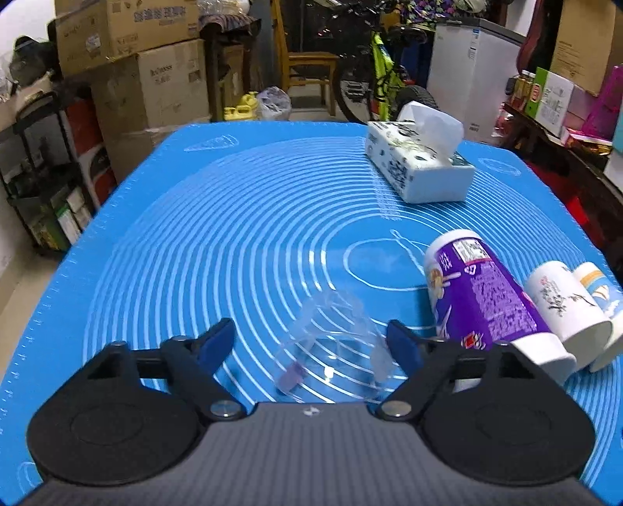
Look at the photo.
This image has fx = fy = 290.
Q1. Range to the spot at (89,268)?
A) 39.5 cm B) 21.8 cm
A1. B) 21.8 cm

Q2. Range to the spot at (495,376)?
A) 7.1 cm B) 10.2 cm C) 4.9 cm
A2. A) 7.1 cm

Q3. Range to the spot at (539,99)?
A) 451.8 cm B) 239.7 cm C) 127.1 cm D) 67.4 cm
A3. D) 67.4 cm

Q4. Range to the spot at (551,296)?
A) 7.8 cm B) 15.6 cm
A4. B) 15.6 cm

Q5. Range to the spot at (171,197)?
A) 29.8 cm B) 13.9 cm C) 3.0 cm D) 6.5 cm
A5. A) 29.8 cm

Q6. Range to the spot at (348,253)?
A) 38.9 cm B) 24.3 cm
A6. B) 24.3 cm

